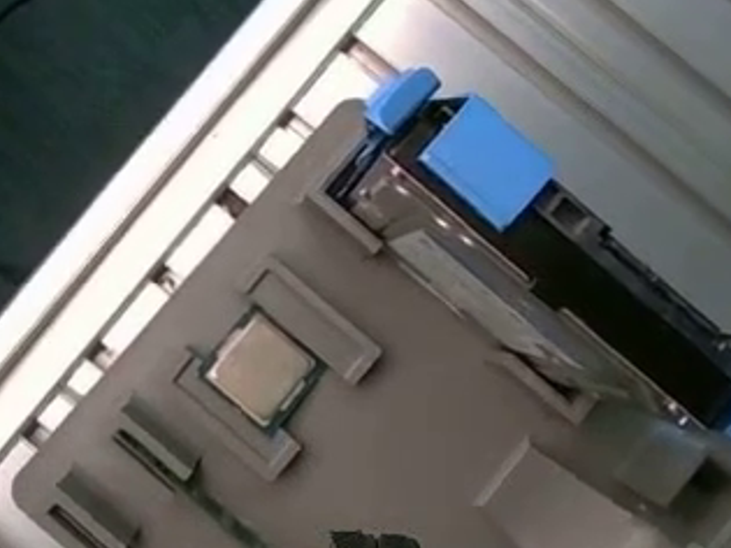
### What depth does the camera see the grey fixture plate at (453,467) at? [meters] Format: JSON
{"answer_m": 0.363}

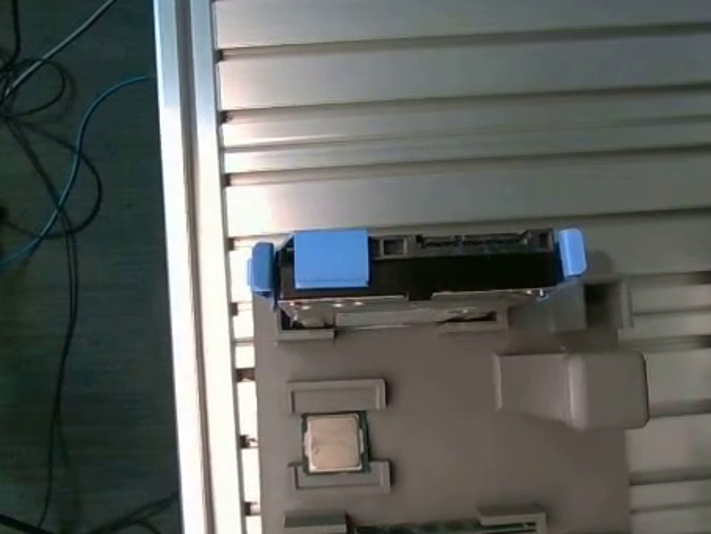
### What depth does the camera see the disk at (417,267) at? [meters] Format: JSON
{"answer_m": 0.223}

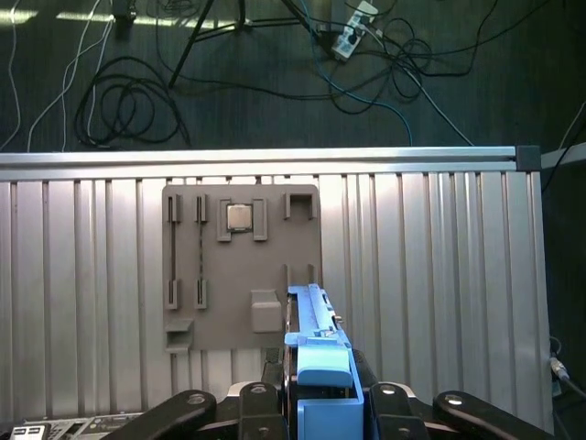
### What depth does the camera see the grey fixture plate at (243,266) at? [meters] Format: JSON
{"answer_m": 0.482}

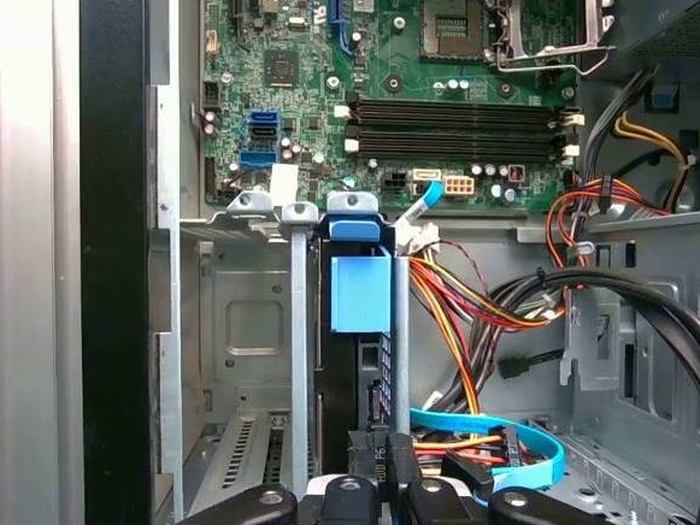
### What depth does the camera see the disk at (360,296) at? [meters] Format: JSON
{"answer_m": 0.162}

